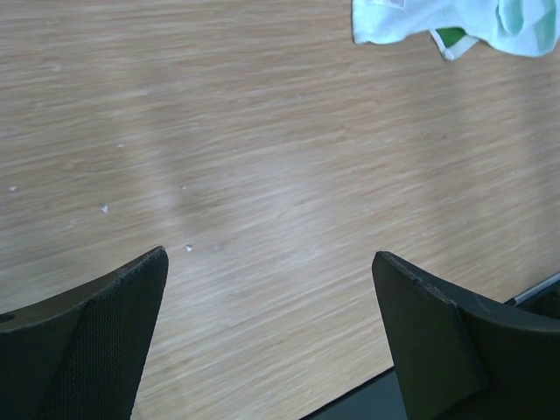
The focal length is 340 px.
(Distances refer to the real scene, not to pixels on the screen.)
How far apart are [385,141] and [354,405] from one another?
29.7cm

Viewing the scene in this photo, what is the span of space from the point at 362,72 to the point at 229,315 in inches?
11.12

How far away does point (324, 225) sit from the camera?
356 mm

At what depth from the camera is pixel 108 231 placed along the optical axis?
0.917 feet

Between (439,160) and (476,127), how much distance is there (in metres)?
0.075

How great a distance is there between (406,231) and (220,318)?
9.07 inches

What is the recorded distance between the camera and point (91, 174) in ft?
0.892

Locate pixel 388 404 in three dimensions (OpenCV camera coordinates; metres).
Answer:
(0.127, 0.227, 0.401)

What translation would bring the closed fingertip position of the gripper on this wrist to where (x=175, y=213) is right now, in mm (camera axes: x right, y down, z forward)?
(-88, -17, 149)

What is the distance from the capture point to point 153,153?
0.947 feet

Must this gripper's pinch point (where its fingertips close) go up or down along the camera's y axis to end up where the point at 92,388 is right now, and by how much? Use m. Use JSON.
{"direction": "down", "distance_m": 0.026}

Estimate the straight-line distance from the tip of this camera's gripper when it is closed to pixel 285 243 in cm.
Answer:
19.2

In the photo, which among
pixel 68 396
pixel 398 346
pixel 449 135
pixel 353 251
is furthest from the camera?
pixel 449 135

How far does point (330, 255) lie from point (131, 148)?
0.216 m

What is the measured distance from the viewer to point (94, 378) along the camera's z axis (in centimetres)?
8.7

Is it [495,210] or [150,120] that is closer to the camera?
[150,120]

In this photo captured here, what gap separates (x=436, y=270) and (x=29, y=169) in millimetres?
428

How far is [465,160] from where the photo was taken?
428 millimetres

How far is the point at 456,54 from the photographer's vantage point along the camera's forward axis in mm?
405

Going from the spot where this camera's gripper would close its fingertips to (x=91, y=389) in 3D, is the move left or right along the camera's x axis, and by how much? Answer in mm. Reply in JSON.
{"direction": "left", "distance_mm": 44}

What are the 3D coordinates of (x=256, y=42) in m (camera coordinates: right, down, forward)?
(-0.022, -0.157, 0.316)

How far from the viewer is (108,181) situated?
0.277m

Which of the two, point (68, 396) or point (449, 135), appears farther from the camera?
point (449, 135)

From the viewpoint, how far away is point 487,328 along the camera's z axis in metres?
0.070

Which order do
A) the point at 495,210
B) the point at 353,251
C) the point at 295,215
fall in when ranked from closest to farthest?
the point at 295,215, the point at 353,251, the point at 495,210

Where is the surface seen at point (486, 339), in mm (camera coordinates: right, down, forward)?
(43, 26, 70)

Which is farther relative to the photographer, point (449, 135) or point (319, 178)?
point (449, 135)
